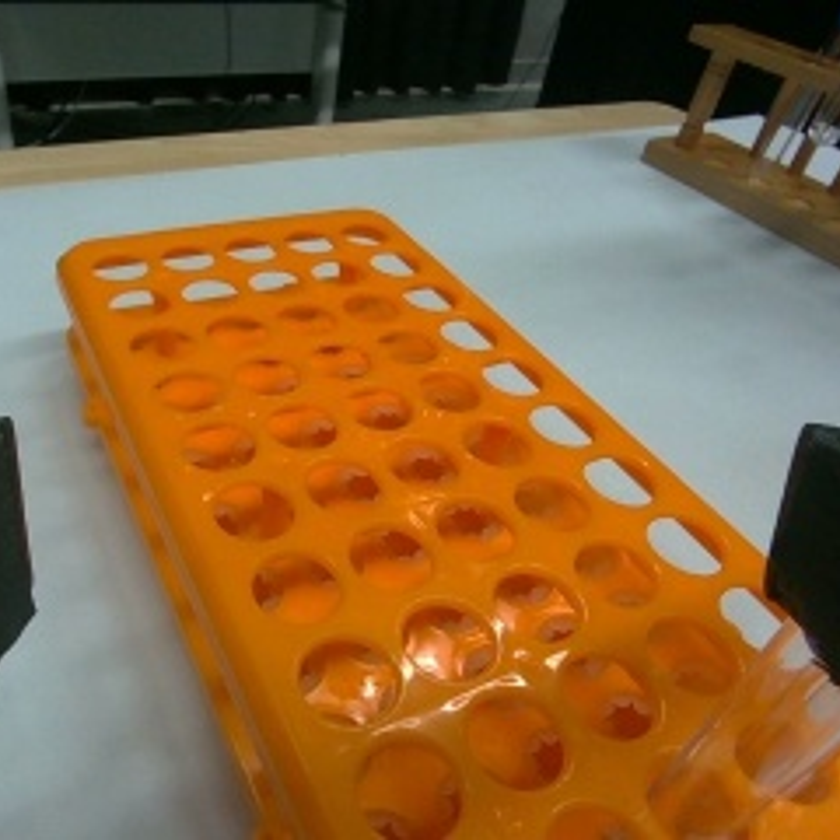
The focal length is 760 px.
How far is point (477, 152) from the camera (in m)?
0.493
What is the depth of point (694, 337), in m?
0.345
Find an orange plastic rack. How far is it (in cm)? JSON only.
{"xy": [463, 586], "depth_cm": 16.1}
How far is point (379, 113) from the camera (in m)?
2.335
